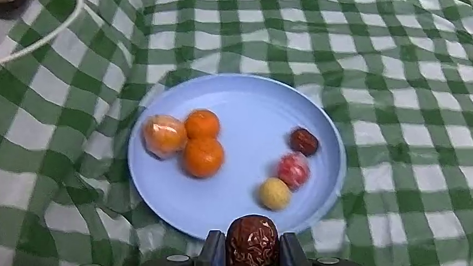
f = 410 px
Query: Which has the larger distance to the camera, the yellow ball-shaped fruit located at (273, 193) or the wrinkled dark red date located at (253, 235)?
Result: The yellow ball-shaped fruit
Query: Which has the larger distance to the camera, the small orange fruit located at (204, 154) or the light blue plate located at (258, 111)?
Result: The light blue plate
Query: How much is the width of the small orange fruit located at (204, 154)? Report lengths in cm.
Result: 3.7 cm
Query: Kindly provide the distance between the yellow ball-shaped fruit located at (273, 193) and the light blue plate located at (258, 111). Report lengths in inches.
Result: 4.4 in
